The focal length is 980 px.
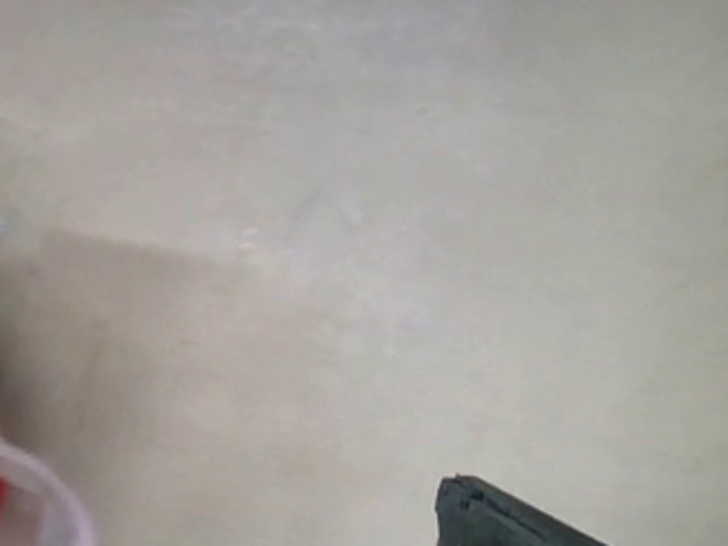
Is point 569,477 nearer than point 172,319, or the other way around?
point 569,477

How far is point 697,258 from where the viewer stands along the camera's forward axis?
0.346 m

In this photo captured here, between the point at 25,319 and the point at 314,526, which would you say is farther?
the point at 25,319

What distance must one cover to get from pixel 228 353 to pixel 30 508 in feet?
0.373

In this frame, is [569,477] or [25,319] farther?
[25,319]

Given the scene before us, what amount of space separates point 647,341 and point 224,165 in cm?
16.8

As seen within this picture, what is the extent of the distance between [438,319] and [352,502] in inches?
2.92

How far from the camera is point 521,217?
361 millimetres

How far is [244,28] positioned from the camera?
15.59 inches

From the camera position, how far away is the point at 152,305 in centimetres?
39.3

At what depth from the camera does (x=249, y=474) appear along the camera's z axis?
0.376 metres

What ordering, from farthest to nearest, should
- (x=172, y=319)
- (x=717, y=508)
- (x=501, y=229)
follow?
(x=172, y=319) > (x=501, y=229) > (x=717, y=508)

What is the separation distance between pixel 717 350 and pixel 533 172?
8.4 cm

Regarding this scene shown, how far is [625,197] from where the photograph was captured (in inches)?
13.93

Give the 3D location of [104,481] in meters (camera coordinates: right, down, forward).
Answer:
(-0.107, 0.086, 0.391)

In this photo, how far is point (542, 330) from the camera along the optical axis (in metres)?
0.355

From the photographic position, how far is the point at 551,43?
366 millimetres

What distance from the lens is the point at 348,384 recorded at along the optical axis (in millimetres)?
370

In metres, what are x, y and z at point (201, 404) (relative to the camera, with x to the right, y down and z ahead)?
(-0.065, 0.052, 0.384)

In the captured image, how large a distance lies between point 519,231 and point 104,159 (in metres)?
0.171

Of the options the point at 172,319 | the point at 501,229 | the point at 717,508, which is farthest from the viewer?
the point at 172,319

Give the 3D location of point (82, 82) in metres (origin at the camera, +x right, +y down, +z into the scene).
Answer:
(-0.121, -0.082, 0.412)

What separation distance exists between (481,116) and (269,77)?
0.083 m
